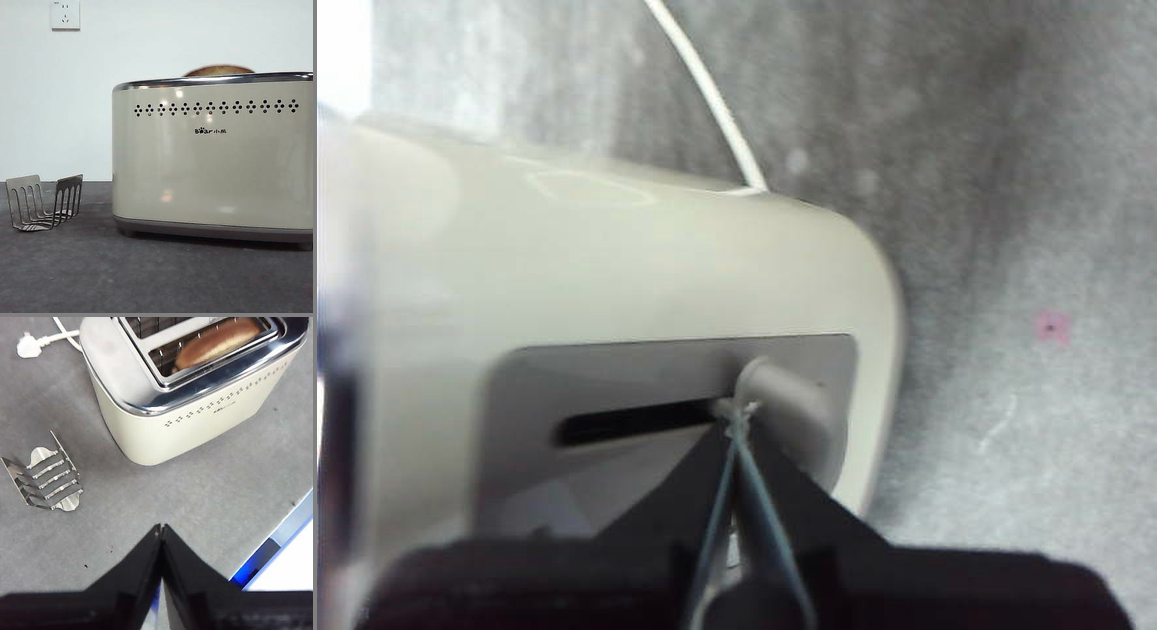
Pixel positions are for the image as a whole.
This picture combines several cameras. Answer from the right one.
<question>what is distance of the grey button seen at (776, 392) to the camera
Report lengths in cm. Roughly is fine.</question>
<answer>14</answer>
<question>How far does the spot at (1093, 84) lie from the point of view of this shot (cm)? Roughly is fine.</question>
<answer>17</answer>
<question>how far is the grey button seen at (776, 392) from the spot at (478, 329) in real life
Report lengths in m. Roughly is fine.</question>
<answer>0.07</answer>
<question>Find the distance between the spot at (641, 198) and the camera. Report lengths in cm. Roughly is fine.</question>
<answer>13</answer>
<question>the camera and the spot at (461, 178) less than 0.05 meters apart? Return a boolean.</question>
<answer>False</answer>
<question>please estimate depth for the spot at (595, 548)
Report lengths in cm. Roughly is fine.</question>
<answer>6</answer>
